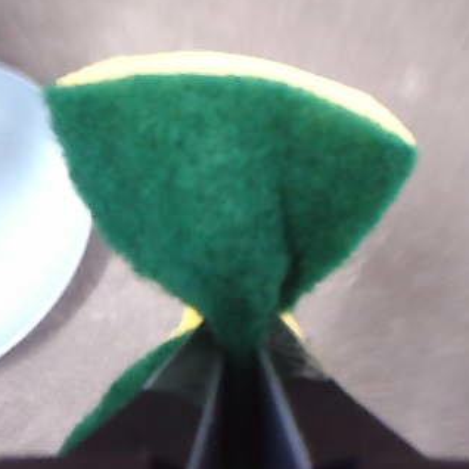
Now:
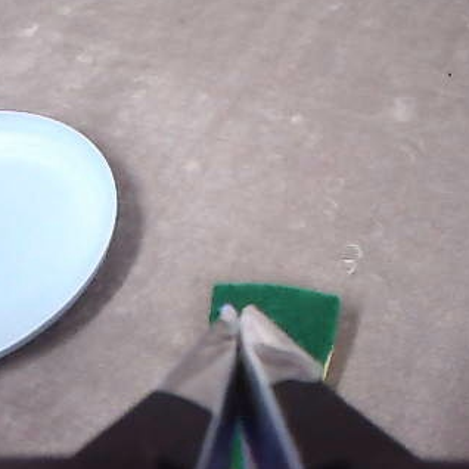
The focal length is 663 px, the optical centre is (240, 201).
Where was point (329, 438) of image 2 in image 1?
on the gripper
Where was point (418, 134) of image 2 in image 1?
[430, 116]
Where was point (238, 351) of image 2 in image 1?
on the gripper
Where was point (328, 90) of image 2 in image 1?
[332, 51]
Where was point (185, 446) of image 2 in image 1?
on the gripper
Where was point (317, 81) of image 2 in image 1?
[321, 38]
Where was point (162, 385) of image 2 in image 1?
on the gripper
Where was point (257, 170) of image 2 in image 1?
hidden
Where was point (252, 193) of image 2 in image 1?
hidden
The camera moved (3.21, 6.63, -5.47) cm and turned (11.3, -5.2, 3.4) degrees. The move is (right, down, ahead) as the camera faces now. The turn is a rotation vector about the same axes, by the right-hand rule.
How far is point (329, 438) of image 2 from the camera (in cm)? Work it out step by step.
Match in image 1: it moves with the camera, so can't triangulate
Depth by eye ≈ 8.4 cm
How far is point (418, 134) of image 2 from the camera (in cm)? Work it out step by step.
Match in image 1: (430, 116)
Lens distortion: small
With the camera's turn undone = (430, 116) rotated by (-11.3, 5.2, -3.4) degrees = (494, 234)
Disparity in y = 234 - 134 = 100 px
Pixels from centre = 234 - 201 = 33 px
Depth = (focal length · move down - pixels from centre · move ahead) / disparity = (663 · 6.63 - 33 · (-5.47)) / 100 = (4395.69 - (-180.51)) / 100 = 4576.2 / 100 = 45.8 cm
